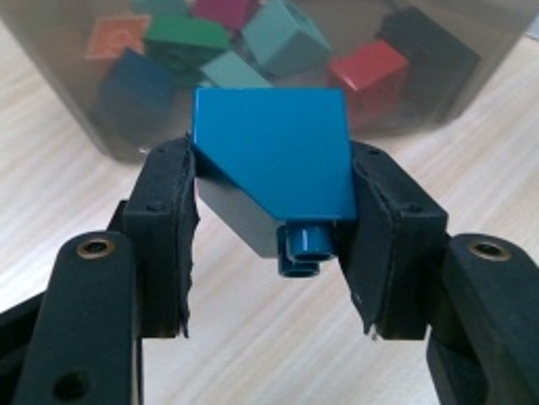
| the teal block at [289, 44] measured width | 3 centimeters. |
